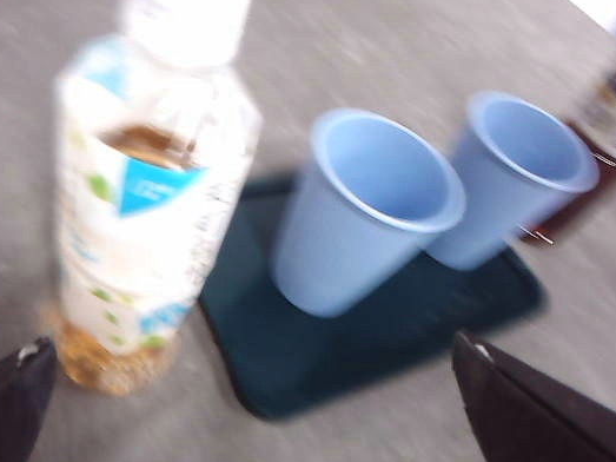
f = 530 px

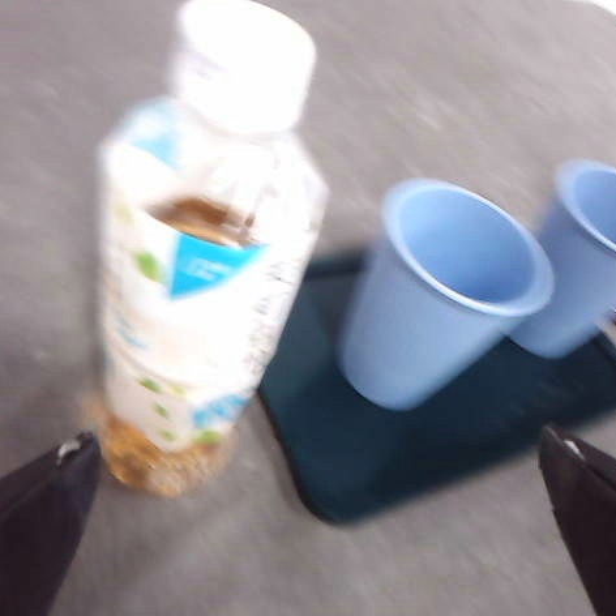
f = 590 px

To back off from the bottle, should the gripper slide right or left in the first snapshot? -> Right.
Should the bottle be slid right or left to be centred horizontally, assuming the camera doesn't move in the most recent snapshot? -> Right.
